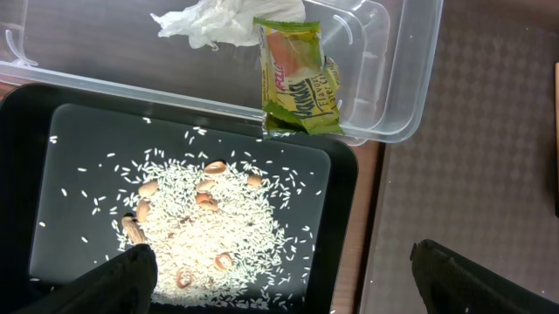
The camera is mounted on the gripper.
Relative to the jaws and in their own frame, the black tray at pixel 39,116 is 19.2 centimetres to the left, 0.3 centimetres up and 14.3 centimetres forward.
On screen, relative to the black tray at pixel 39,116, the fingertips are lower.
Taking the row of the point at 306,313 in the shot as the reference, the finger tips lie above it.
